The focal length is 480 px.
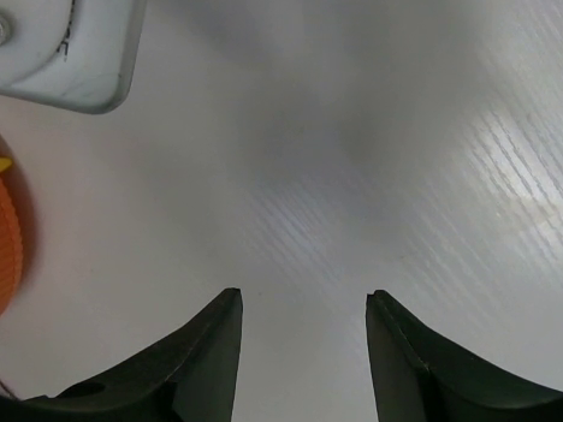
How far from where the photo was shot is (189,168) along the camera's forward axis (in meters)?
0.231

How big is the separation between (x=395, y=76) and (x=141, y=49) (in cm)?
11.3

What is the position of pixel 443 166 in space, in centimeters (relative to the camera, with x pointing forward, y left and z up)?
(19.8, -6.9, 1.9)

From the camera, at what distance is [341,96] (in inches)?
7.92

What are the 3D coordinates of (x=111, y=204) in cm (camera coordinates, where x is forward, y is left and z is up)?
(24.9, 8.7, 0.3)

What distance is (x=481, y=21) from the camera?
17.8cm

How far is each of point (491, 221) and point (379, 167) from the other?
54mm

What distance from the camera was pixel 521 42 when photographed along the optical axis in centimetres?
17.7

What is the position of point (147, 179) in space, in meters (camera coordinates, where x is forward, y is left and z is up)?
(0.239, 0.066, 0.015)

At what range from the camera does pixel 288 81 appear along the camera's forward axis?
20.5 cm

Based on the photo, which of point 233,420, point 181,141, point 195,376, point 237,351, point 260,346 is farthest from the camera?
point 233,420

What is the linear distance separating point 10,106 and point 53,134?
0.086 ft

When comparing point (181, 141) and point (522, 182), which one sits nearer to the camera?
point (522, 182)

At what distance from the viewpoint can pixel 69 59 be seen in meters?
0.077

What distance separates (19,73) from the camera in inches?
2.98

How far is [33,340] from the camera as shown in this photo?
29.6cm

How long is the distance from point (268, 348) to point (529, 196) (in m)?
0.149

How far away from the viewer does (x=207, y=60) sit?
0.696 feet

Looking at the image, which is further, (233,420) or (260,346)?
(233,420)

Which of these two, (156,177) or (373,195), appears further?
(156,177)

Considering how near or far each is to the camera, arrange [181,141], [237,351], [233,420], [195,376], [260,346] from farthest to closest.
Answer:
1. [233,420]
2. [260,346]
3. [181,141]
4. [237,351]
5. [195,376]

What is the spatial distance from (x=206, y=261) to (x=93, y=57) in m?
0.174

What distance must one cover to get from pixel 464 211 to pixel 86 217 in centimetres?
19.1
